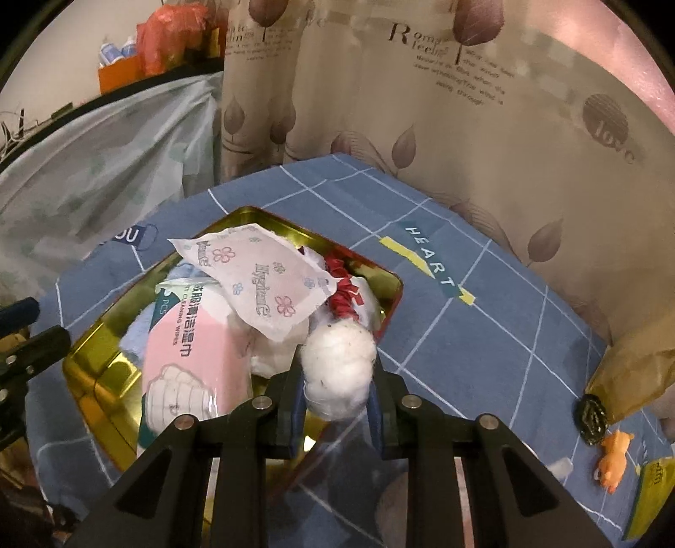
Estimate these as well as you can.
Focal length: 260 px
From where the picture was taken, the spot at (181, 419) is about 6.4 cm away.
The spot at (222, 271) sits 13.9 cm from the camera.
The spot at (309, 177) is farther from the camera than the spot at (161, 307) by 24.3 cm.
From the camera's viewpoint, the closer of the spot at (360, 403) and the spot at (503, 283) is the spot at (360, 403).
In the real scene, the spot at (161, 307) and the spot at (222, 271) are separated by 5.0 cm, point to point.
